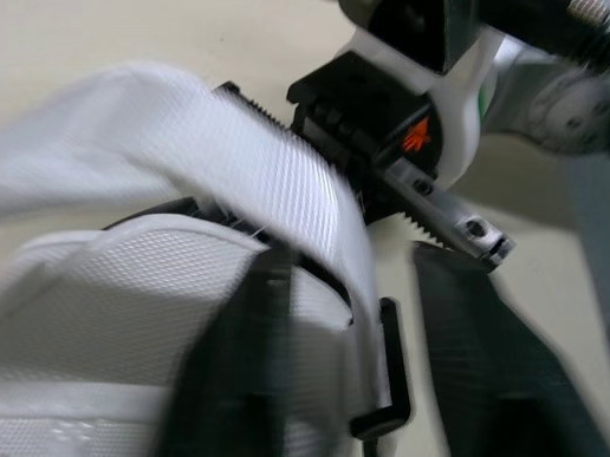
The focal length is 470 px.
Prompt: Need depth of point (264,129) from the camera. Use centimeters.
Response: 9.6 centimeters.

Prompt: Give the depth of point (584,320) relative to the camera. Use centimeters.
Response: 19.5 centimeters.

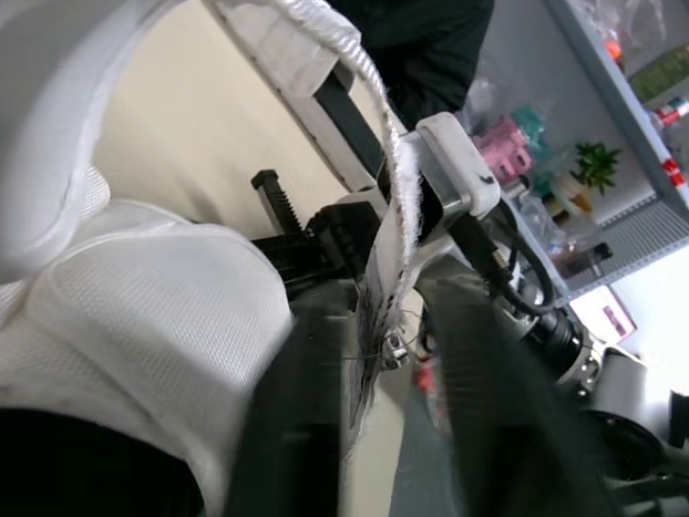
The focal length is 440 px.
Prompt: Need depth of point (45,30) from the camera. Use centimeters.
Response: 6.3 centimeters.

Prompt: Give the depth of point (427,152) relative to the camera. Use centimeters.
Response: 18.4 centimeters.

